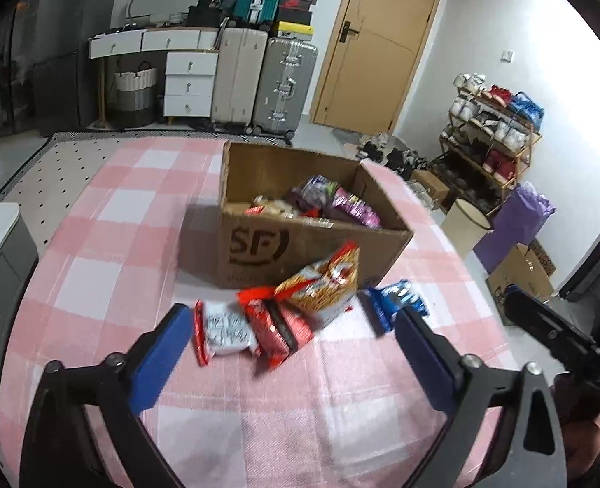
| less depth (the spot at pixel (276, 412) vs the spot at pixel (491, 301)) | The spot at pixel (276, 412) |
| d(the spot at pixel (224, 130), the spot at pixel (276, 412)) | 223 centimetres |
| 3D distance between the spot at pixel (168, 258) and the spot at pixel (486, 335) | 55 centimetres |
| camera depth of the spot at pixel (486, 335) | 36 centimetres |
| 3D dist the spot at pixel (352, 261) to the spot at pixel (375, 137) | 295 centimetres |
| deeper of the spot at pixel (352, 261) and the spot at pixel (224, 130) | The spot at pixel (224, 130) |
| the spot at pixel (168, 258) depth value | 32 centimetres |
